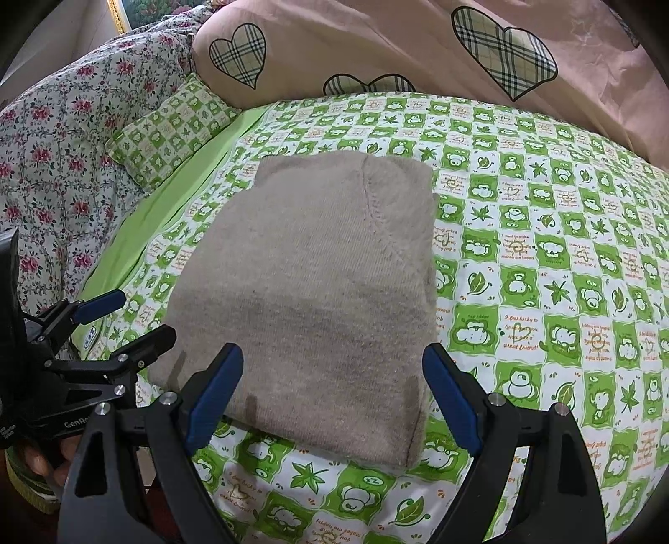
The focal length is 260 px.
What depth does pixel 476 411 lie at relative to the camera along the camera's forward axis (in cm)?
6.1

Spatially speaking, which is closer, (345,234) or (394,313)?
(394,313)

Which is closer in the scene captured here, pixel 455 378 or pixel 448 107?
pixel 455 378

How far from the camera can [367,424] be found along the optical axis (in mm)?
132

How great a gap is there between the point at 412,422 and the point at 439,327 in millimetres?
87

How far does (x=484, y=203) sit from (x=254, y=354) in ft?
0.913

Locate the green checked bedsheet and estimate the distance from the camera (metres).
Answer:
(519, 330), 0.156 metres

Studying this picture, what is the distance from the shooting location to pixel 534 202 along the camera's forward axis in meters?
0.223

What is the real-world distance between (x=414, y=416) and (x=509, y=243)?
18.9 cm

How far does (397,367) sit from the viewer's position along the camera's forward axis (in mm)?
140

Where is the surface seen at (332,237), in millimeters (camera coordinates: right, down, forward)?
(0, -31, 191)

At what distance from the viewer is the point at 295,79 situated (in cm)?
45.0

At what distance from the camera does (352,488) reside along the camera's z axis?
133 mm

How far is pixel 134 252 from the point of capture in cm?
35.8

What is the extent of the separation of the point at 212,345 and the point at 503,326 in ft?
0.722

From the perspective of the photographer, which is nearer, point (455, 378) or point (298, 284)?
point (455, 378)

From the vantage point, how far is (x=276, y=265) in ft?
0.602

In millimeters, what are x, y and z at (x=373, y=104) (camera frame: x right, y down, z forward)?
(77, -318, 393)
